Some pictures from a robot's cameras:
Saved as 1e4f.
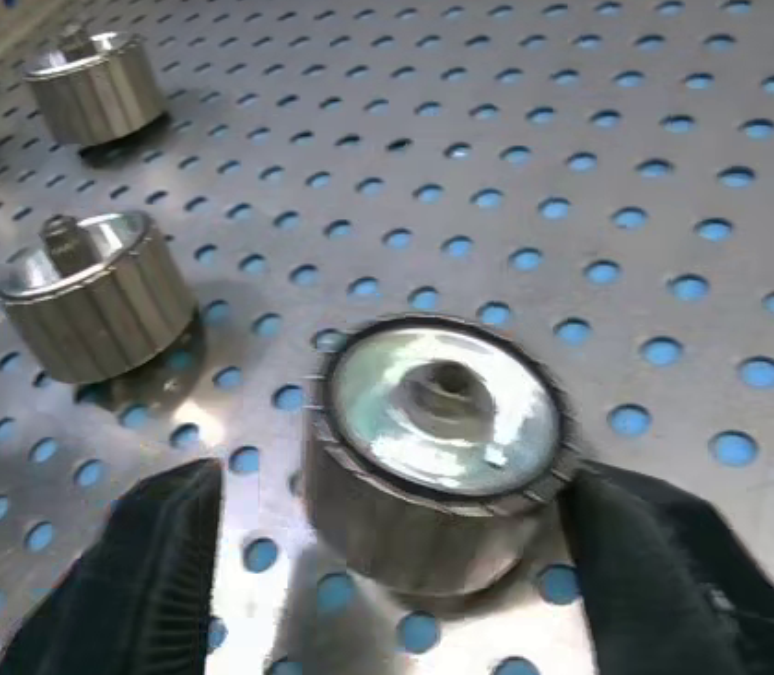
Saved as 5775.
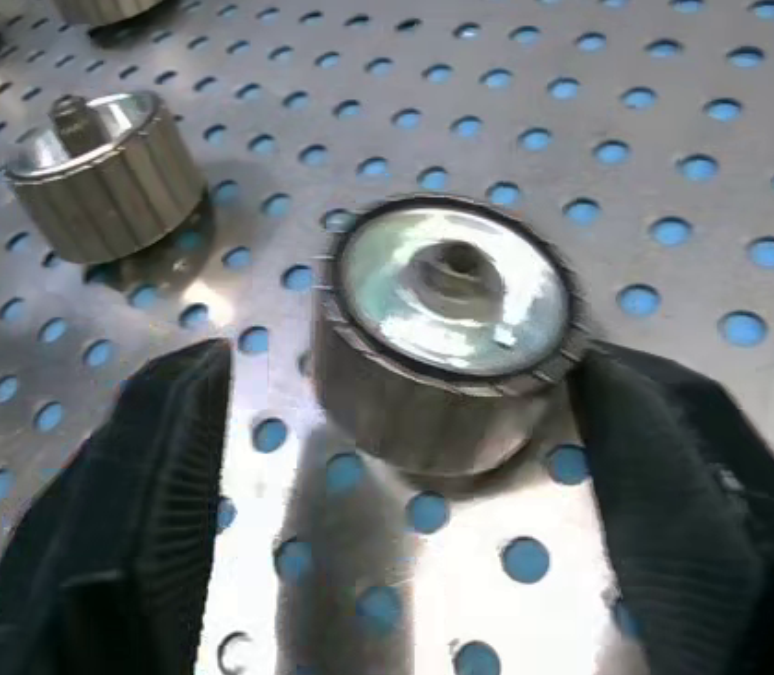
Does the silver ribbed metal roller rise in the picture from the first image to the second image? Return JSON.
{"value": "yes"}

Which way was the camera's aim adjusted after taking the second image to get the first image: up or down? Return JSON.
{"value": "up"}

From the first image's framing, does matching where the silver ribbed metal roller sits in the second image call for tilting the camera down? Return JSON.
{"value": "yes"}

